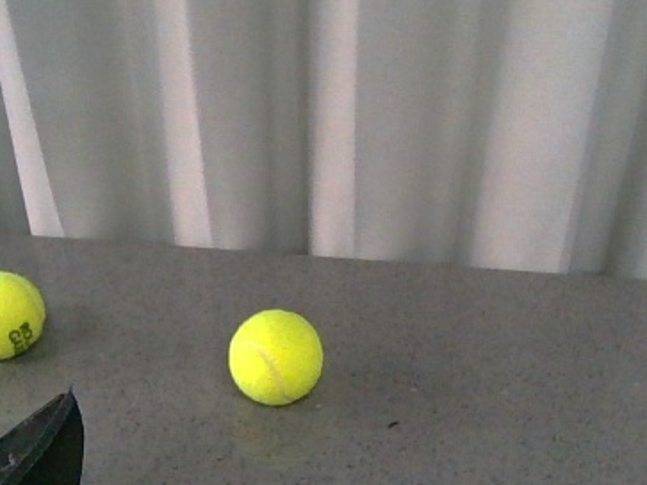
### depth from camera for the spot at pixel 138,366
0.552 metres.

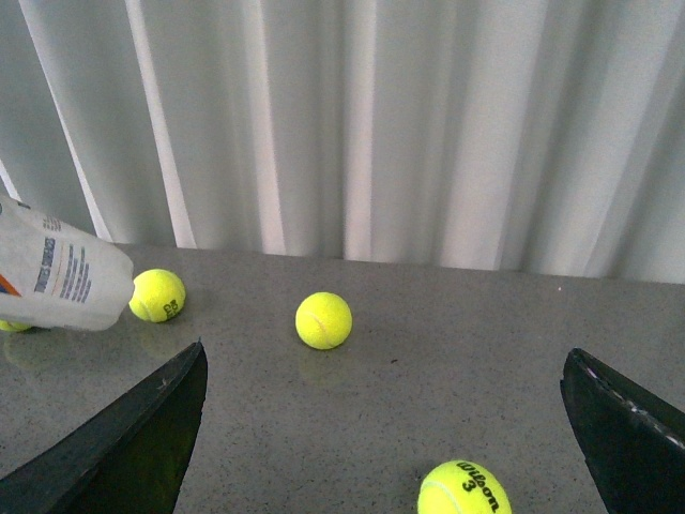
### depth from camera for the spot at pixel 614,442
0.082 metres.

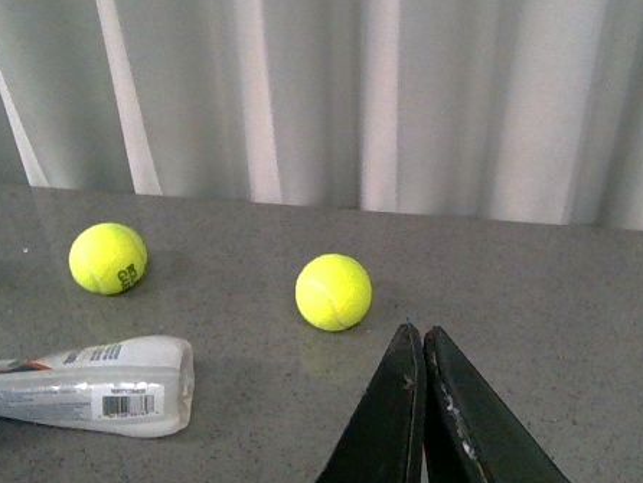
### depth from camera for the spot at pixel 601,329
0.512 metres.

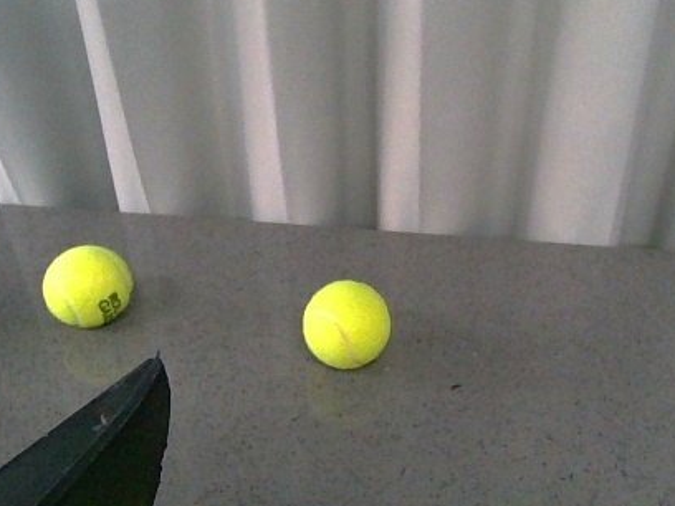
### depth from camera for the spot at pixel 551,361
0.521 metres.

